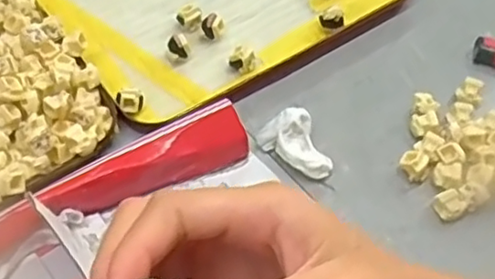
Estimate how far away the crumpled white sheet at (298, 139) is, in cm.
35.5
